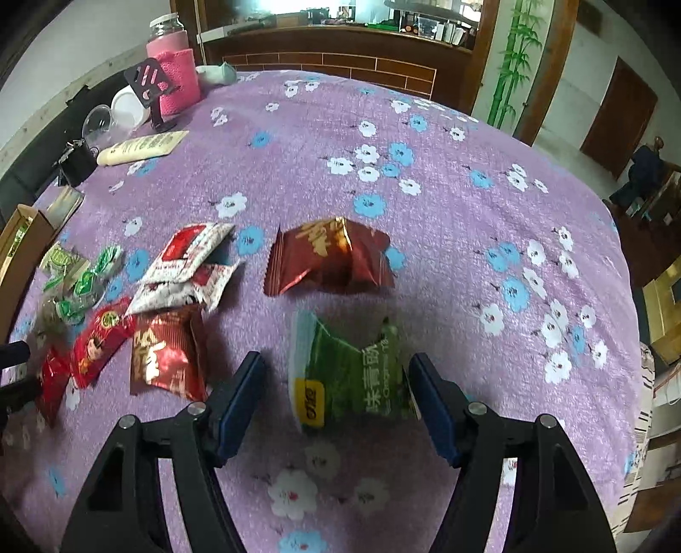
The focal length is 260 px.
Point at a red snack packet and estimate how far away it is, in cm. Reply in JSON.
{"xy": [336, 254], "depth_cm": 12.0}
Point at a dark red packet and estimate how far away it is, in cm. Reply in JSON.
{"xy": [169, 340], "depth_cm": 9.3}
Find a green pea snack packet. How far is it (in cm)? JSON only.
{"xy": [334, 379], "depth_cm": 9.3}
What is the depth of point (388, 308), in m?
0.135
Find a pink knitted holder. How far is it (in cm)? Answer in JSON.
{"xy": [190, 96], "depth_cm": 27.7}
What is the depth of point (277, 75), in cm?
31.1
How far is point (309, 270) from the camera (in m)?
0.117
